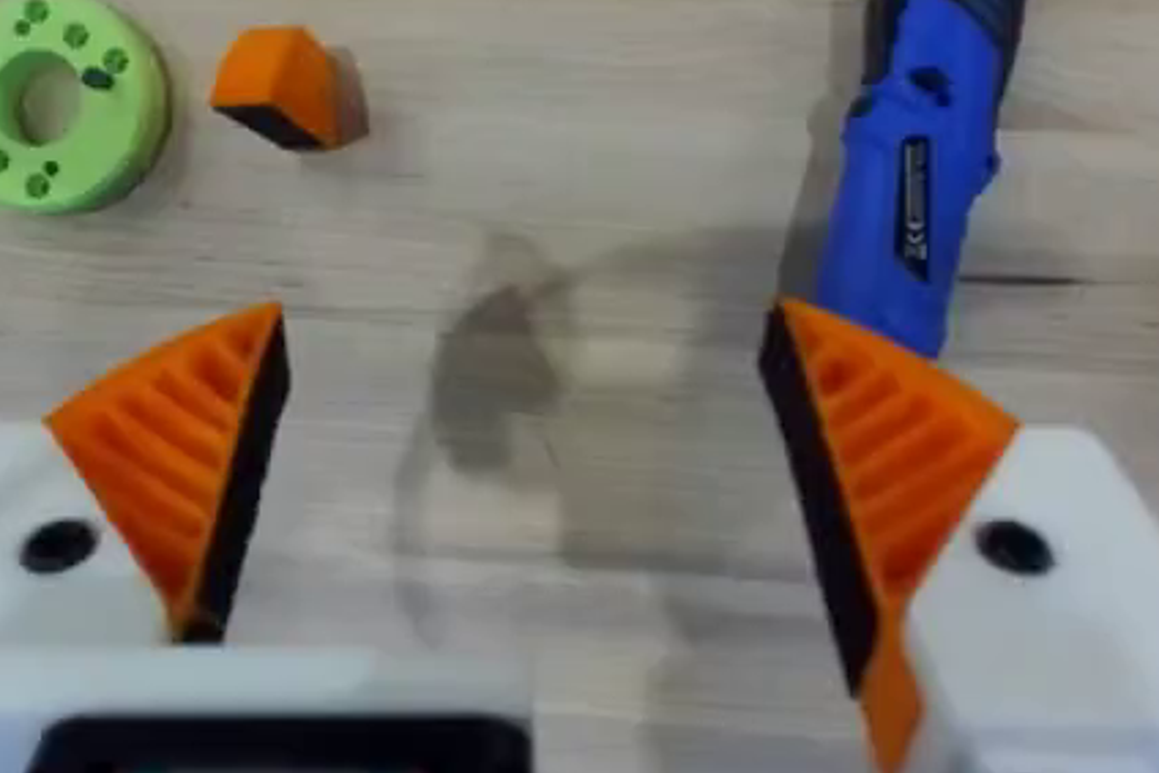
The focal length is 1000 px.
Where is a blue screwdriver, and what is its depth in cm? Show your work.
Location: (933, 102)
Edges: (862, 87), (999, 114)
Apparent size = √((999 - 862)² + (114 - 87)²) = 140 px
Real size ≈ 4.7 cm
Distance from the camera = focal length · real size / apparent size = 1000 · 4.7 / 140 = 33.6 cm
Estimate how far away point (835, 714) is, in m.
0.384
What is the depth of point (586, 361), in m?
0.393
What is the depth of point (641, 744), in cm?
38.7
